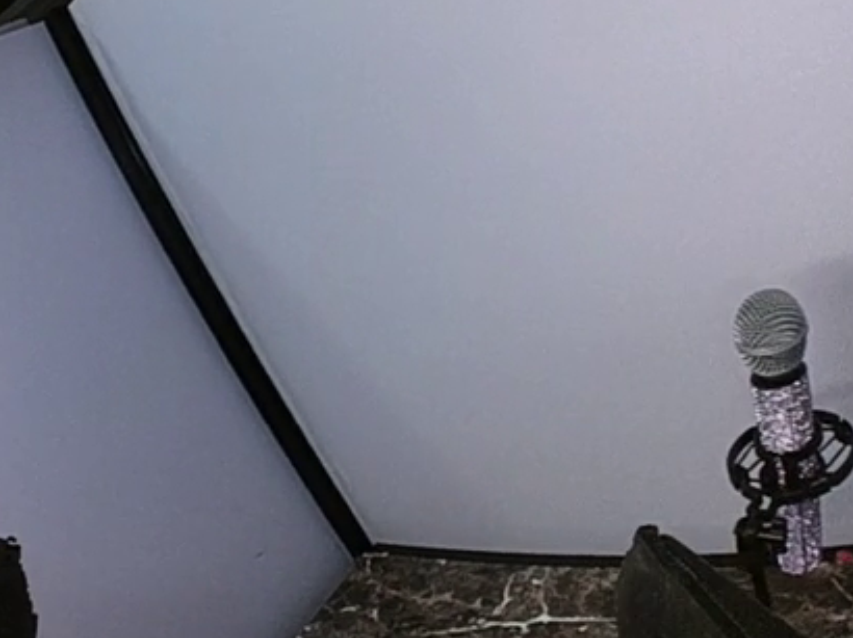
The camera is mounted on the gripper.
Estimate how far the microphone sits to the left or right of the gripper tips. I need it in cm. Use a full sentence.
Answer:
The lateral move that lines the hand up with the microphone is 27.3cm to the right.
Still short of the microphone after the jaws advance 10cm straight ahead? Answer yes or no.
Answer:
Yes.
